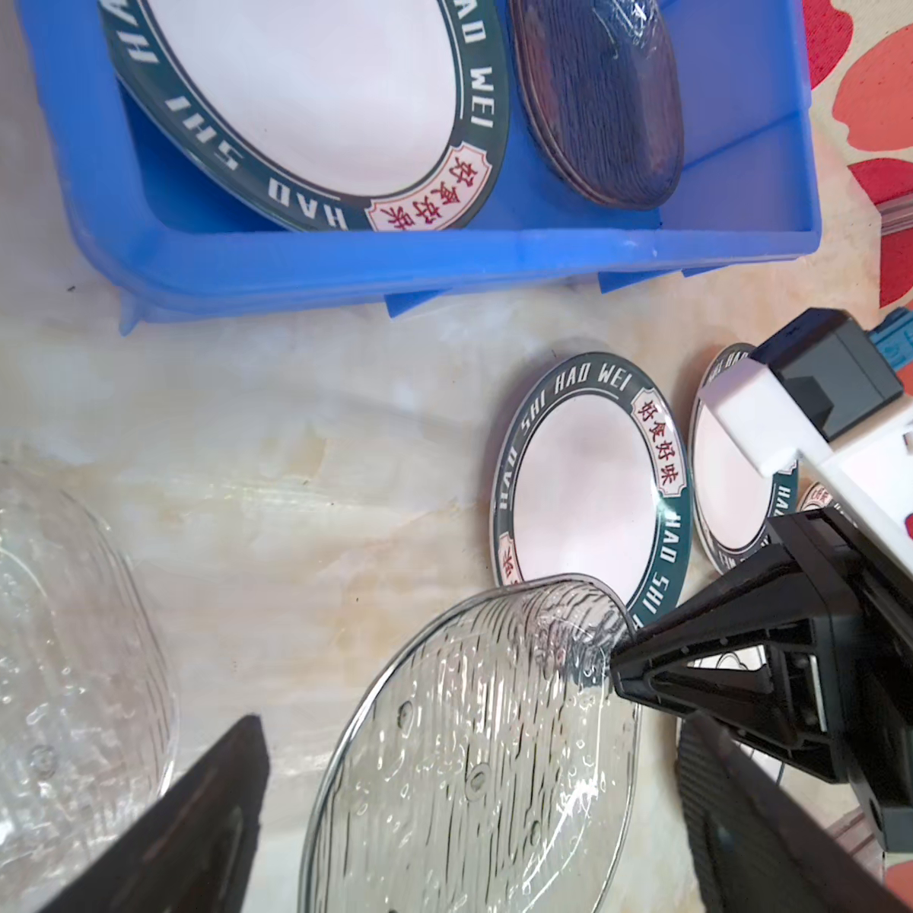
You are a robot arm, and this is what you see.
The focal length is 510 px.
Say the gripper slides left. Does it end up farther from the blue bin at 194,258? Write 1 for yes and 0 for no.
0
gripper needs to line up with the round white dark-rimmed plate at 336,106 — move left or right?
Left.
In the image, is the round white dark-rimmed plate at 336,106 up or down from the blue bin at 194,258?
Up.
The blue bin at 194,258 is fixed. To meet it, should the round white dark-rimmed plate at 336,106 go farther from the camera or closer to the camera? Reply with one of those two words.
Closer.
